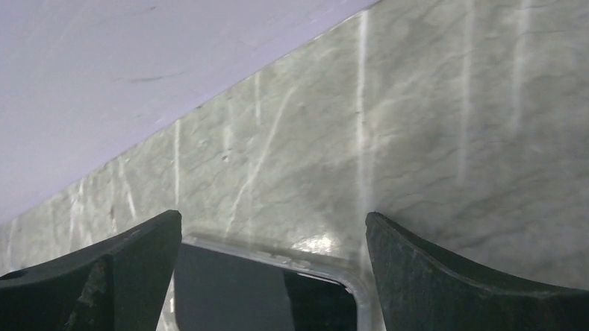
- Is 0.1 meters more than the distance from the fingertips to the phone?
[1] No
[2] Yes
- [2]
